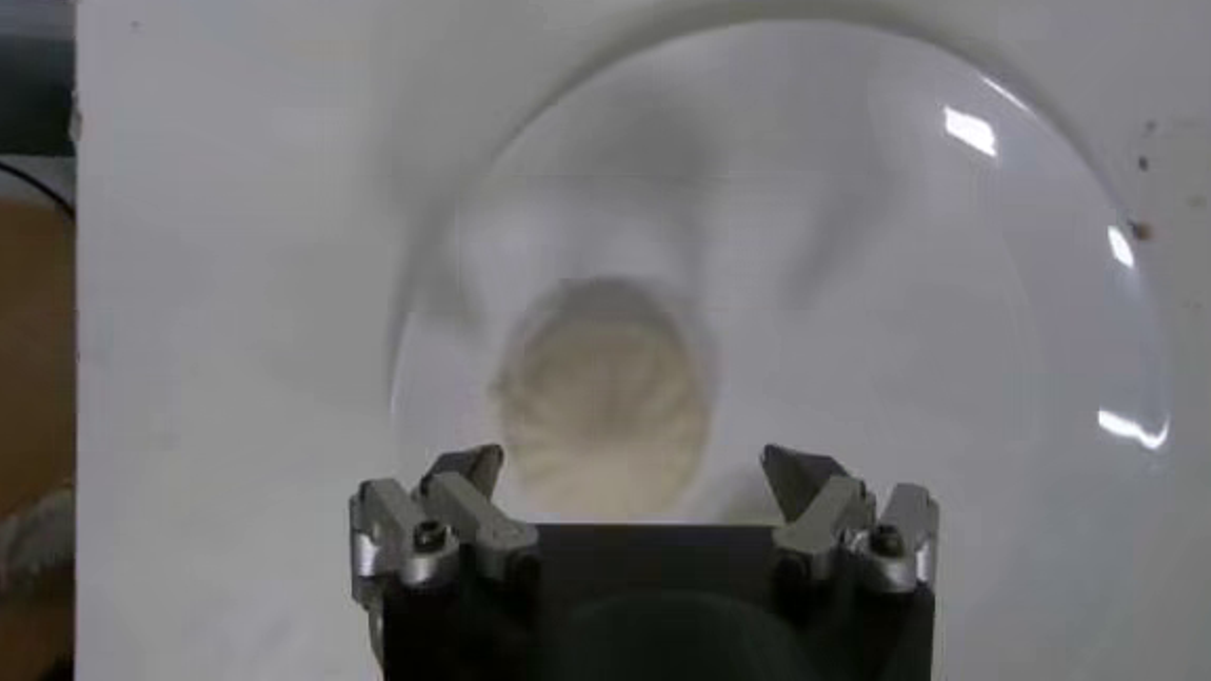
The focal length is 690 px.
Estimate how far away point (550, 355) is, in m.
0.28
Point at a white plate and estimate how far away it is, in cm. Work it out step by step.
Location: (792, 169)
Opposite edges: (479, 186), (1167, 449)
Size in the image = sqrt((1167 - 479)^2 + (449 - 186)^2) = 737 px
Physical size: about 29.8 cm
Depth = focal length * physical size / size in the image = 690 * 29.8 / 737 = 27.9 cm
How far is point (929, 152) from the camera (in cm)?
27.1
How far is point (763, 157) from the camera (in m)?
0.27
